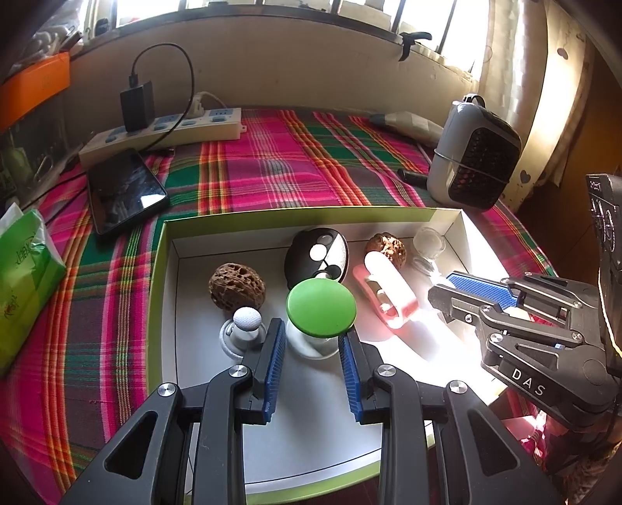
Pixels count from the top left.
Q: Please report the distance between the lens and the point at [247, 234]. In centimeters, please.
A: Somewhere near 14.8 cm.
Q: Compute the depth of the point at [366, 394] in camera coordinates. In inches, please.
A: Estimated at 2.8 in.
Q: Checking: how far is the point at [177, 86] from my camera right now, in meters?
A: Around 0.292 m.
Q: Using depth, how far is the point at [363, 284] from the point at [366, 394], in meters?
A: 0.087 m or so.
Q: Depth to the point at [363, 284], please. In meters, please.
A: That's 0.151 m.
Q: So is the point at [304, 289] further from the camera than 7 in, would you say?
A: nope
